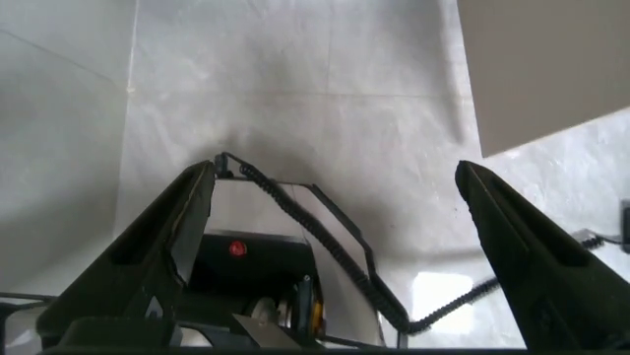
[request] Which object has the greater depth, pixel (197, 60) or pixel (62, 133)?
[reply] Pixel (197, 60) is farther.
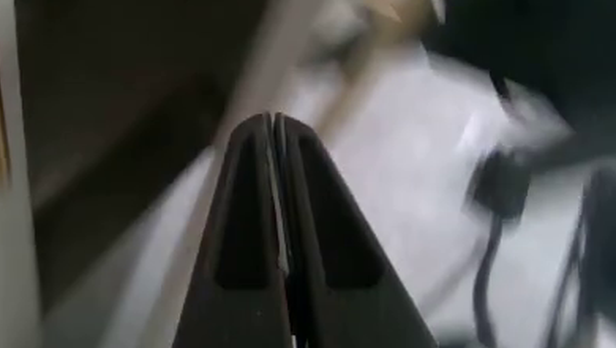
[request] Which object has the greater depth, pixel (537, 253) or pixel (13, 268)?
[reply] Pixel (537, 253) is farther.
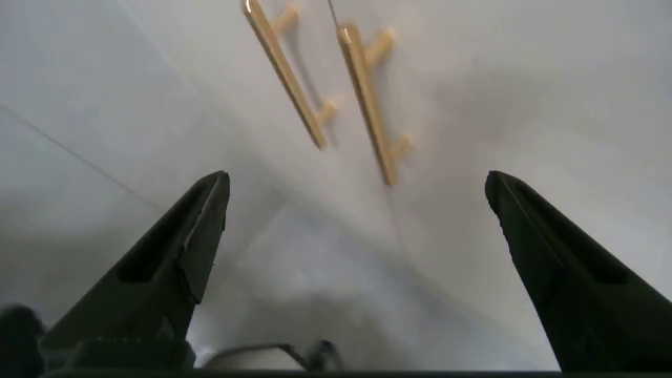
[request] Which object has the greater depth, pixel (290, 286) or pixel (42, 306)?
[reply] Pixel (290, 286) is farther.
